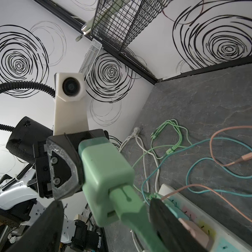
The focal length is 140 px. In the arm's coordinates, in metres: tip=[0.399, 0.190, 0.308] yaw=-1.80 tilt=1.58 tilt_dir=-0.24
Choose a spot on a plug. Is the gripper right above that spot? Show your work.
Plug: at (105, 174)
Where the gripper would land: (104, 205)
Error right in the picture ≈ 0.022 m
Error up in the picture ≈ -0.001 m
Picture right, in the arm's axes = (cos(yaw), sin(yaw)) = (cos(-1.80), sin(-1.80)) = (-0.227, -0.974)
Picture up, in the arm's axes = (-sin(yaw), cos(yaw)) = (0.974, -0.227)
Move = error right * picture right + error up * picture up = 0.022 * (-0.227, -0.974) + (-0.001) * (0.974, -0.227) = (-0.006, -0.021) m
Goal = tip + move = (0.399, 0.190) + (-0.006, -0.021) = (0.393, 0.169) m
Distance to move = sqrt((-0.006)^2 + (-0.021)^2) = 0.022 m
Lined up (within 0.02 m)? 0.022 >= 0.02, so no
